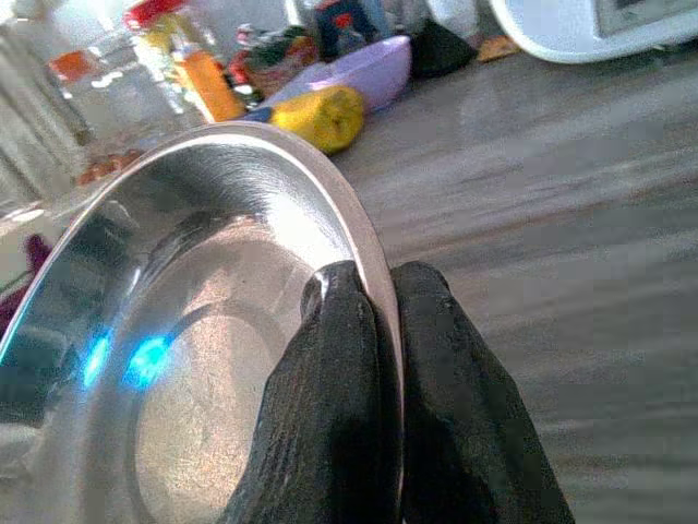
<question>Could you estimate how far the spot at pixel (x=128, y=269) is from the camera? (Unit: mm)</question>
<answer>168 mm</answer>
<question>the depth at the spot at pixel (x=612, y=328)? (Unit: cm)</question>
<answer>16.9 cm</answer>
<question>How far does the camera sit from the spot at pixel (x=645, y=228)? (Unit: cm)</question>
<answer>20.3 cm</answer>
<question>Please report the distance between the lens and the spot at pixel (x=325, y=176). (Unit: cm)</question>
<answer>10.0 cm</answer>
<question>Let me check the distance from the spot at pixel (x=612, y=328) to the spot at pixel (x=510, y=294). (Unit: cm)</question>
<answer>4.6 cm</answer>
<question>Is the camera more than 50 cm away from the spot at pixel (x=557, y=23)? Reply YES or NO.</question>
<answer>NO</answer>
